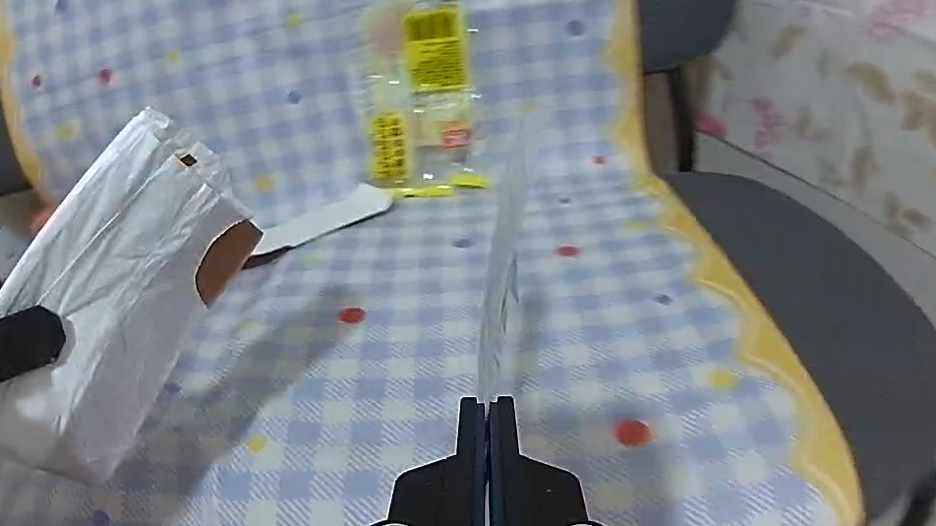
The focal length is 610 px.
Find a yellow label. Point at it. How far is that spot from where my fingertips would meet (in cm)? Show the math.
Where the fingertips would meet: pixel (487, 435), depth ≈ 12.9 cm
Yellow label: pixel (435, 35), depth ≈ 46.4 cm
Ahead = object depth - fingertip depth = 46.4 - 12.9 = 33.5 cm
Right of the fingertips ≈ -3.9 cm
Down from the fingertips ≈ -22.4 cm
Total distance = √(ahead² + right² + down²) = √(33.5² + (-3.9)² + (-22.4)²) = 40.5 cm
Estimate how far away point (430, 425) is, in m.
0.279
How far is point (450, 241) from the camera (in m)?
0.431
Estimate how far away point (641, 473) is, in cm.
24.6
